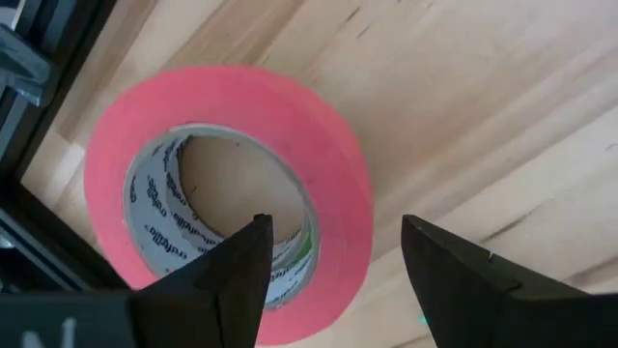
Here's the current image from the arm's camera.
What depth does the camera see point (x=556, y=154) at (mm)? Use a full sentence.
Point (x=556, y=154) appears at a camera distance of 130 mm.
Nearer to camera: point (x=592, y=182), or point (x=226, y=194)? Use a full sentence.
Of point (x=592, y=182) and point (x=226, y=194), the one in front from the camera's view is point (x=592, y=182).
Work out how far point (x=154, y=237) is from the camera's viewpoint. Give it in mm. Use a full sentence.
Along the camera's viewing axis, point (x=154, y=237) is 141 mm out.
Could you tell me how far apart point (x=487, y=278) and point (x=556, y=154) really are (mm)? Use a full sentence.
In the real scene, point (x=487, y=278) and point (x=556, y=154) are separated by 100 mm, point to point.
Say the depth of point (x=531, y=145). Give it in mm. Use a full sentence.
The depth of point (x=531, y=145) is 131 mm.
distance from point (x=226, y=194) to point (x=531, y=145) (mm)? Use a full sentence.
The actual distance between point (x=226, y=194) and point (x=531, y=145) is close to 148 mm.
